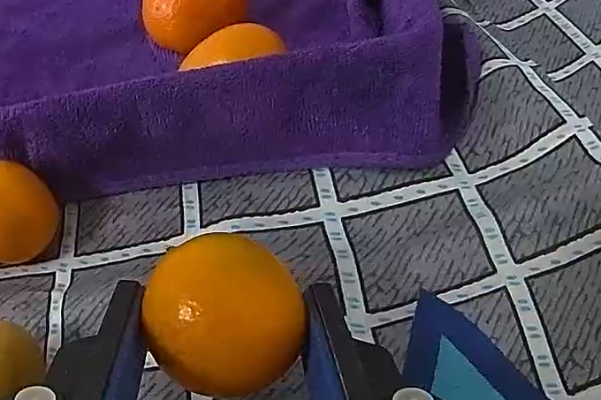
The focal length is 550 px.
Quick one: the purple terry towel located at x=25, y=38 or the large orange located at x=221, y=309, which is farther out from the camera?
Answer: I'd go with the purple terry towel.
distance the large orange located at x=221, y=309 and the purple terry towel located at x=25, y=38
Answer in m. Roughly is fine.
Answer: Looks like 0.21 m.
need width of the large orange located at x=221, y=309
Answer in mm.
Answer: Around 31 mm across.
